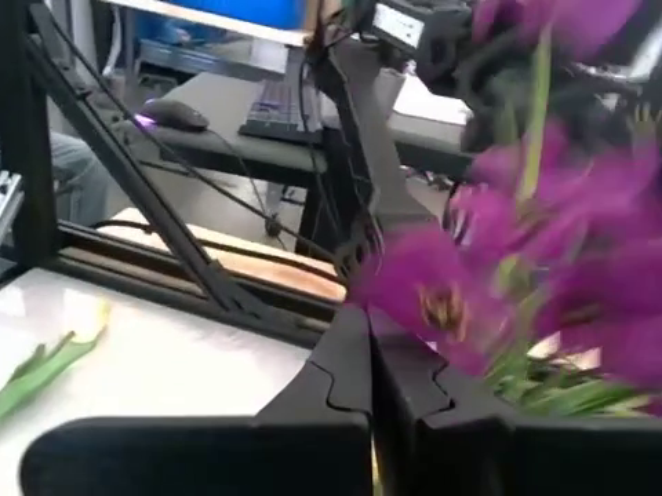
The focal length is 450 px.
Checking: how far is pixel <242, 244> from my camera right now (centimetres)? 59.7
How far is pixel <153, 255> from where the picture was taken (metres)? 0.503
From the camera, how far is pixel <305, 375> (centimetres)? 6.8
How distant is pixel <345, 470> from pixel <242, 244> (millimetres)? 576
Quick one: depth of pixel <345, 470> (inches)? 1.3
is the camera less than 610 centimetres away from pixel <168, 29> yes
